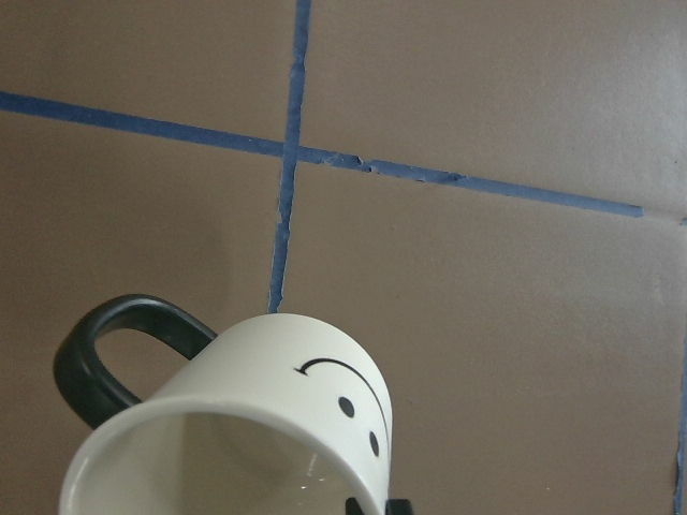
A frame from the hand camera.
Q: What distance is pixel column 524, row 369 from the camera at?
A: 15.6 inches.
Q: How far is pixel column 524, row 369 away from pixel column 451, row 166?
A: 6.7 inches.
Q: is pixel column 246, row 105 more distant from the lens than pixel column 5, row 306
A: Yep.
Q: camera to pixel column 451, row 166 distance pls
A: 14.5 inches.
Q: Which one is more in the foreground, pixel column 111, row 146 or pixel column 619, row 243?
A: Pixel column 111, row 146.
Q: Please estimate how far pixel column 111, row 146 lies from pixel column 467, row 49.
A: 10.1 inches.
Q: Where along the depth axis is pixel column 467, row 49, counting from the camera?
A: 14.6 inches.
